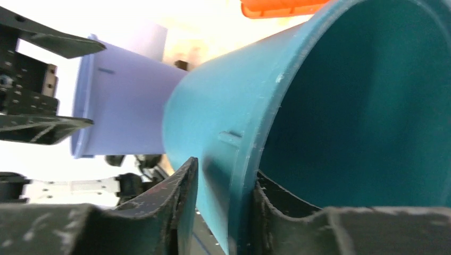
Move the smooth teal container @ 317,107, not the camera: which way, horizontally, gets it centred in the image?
Left.

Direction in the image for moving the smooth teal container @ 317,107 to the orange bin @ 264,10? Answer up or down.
Up.

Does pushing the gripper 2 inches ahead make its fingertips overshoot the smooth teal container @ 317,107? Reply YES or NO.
NO.

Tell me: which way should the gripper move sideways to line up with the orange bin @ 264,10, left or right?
Right.

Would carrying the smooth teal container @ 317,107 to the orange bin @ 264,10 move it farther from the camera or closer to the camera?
Farther.

